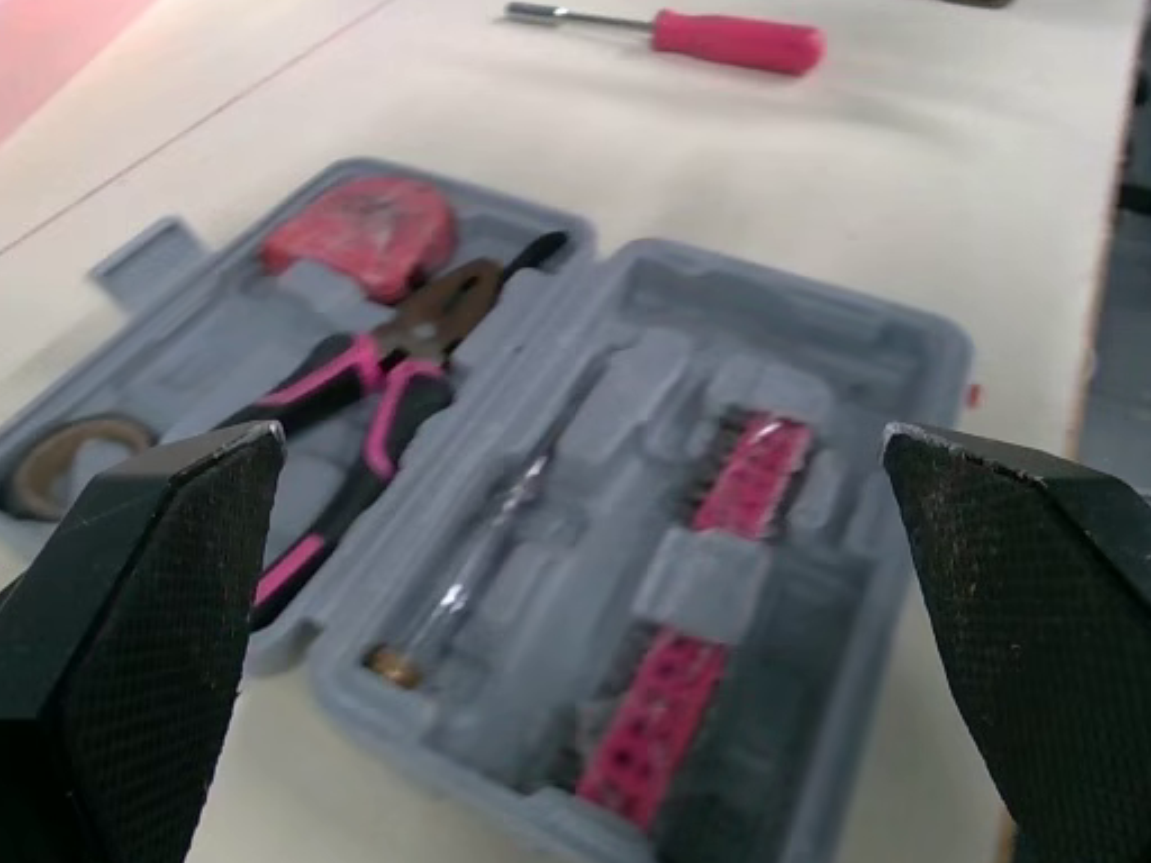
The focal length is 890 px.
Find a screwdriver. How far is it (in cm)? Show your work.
Location: (736, 41)
Edge pixels: (506, 9), (822, 54)
Span in pixels = sqrt((822 - 506)**2 + (54 - 9)**2) = 319 px
Real span ~ 17.4 cm
Depth = focal length * real span / span in pixels = 890 * 17.4 / 319 = 48.5 cm
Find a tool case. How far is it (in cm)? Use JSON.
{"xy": [650, 344], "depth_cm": 28.6}
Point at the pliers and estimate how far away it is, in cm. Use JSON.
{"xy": [396, 360], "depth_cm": 28.8}
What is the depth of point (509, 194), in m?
0.340
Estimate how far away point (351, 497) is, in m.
0.249
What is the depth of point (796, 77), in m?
0.438
